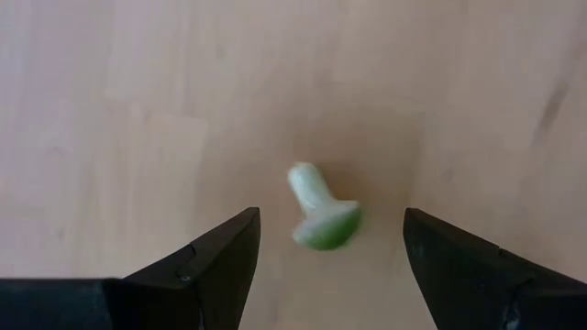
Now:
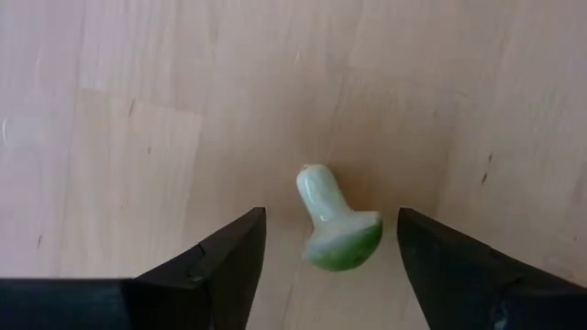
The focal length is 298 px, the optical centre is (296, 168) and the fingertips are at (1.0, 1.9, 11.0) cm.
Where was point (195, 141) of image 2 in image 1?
[201, 144]
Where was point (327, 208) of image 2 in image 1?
[315, 198]
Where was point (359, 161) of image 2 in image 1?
[340, 159]
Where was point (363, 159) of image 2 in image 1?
[344, 158]
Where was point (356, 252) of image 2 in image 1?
[340, 234]
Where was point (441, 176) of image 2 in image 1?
[410, 171]
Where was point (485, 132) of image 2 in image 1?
[444, 134]
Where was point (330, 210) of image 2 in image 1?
[317, 200]
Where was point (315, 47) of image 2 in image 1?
[305, 62]
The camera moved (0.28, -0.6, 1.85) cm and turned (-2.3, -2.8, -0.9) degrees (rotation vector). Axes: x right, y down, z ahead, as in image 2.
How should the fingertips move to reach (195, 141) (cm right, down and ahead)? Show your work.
In image 1: (201, 144)
Lens distortion: small
With the camera's turn undone = (201, 144) rotated by (2.3, 2.8, 0.9) degrees = (217, 131)
Parallax in x = 217 - 195 = 22 px
Pixels from centre = 217 - 296 = -79 px
Depth = (focal length × move right - pixels from centre × move ahead) / parallax = (298 × 0.28 - (-79) × 1.85) / 22 = (83.44 - (-146.15)) / 22 = 229.59 / 22 = 10.4 cm
Right of the camera = (x - centre x) × depth / focal length = (195 - 296) × 10.4 / 298 = -3.5 cm
Down from the camera = (y - centre y) × depth / focal length = (141 - 168) × 10.4 / 298 = -0.9 cm
Offset = (right, down, depth) - fingertips = (-3.5, -0.9, 10.4) - (1.0, 1.9, 11.0) = (-4.5, -2.8, -0.6) cm
If I closed now, would that point be between the fingertips? no
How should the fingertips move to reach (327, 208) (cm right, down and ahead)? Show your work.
In image 1: (315, 198)
Lens distortion: small
With the camera's turn undone = (315, 198) rotated by (2.3, 2.8, 0.9) degrees = (329, 186)
Parallax in y = 186 - 208 = -22 px
Pixels from centre = 186 - 168 = 18 px
Depth = (focal length × move down - pixels from centre × move ahead) / parallax = (298 × (-0.6) - 18 × 1.85) / (-22) = (-178.8 - 33.3) / (-22) = -212.1 / (-22) = 9.6 cm
Right of the camera = (x - centre x) × depth / focal length = (327 - 296) × 9.6 / 298 = 1.0 cm
Down from the camera = (y - centre y) × depth / focal length = (208 - 168) × 9.6 / 298 = 1.3 cm
Offset = (right, down, depth) - fingertips = (1.0, 1.3, 9.6) - (1.0, 1.9, 11.0) = (0.0, -0.6, -1.4) cm
If I closed now, would that point be between the fingertips? maybe
